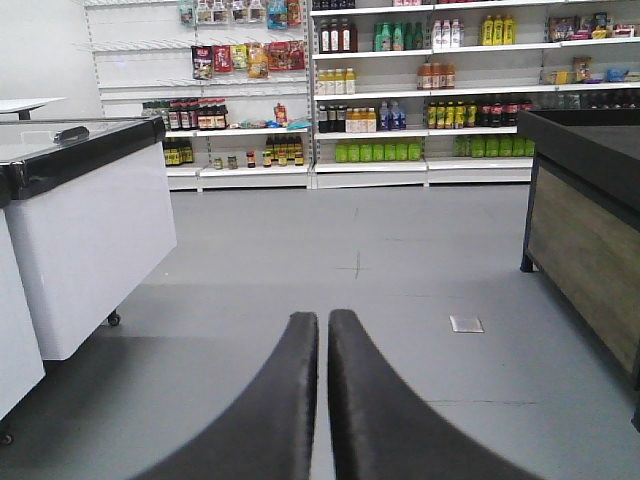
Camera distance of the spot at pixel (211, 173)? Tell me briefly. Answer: Around 3.95m.
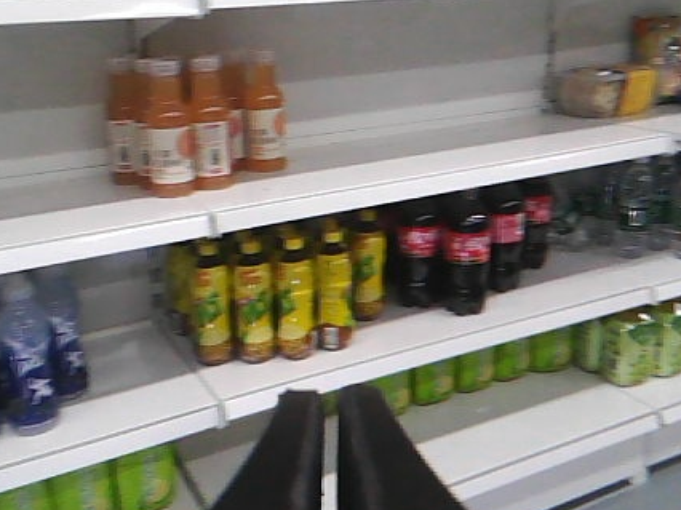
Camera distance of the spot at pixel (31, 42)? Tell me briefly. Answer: Around 1.18m.
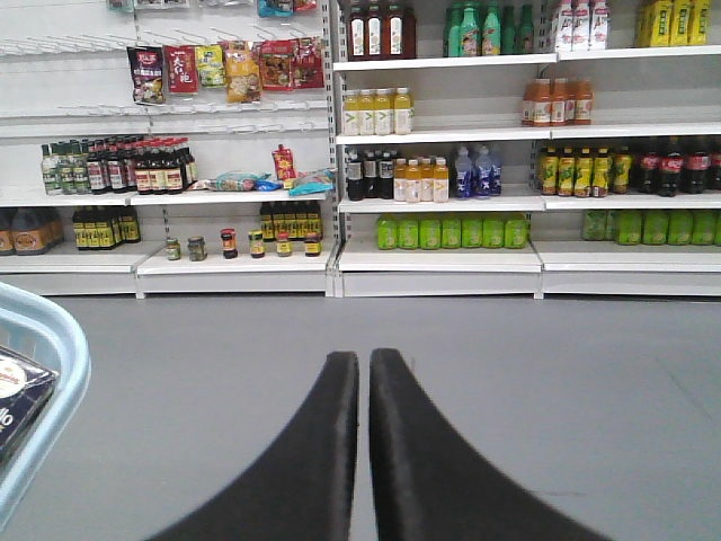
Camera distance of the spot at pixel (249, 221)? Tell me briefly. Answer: Around 2.77m.
